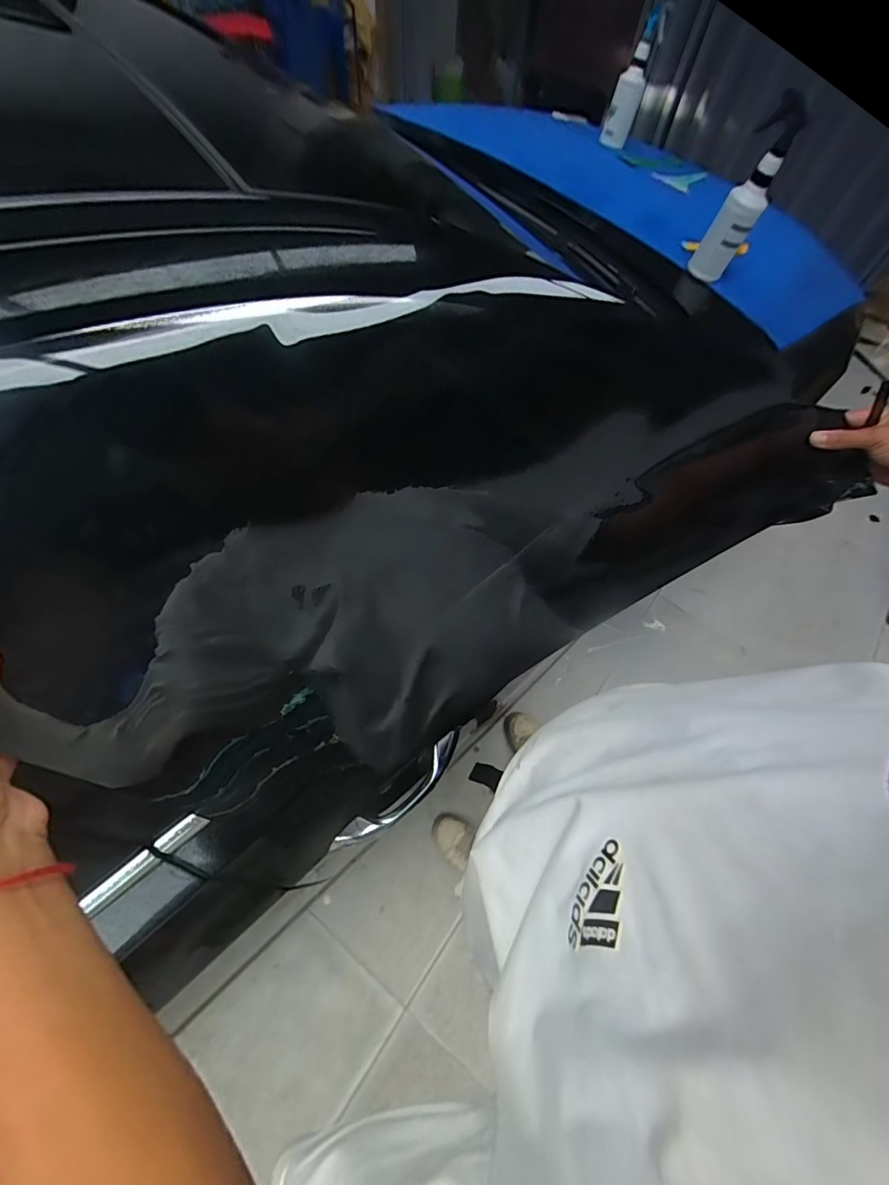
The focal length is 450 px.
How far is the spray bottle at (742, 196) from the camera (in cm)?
89.4
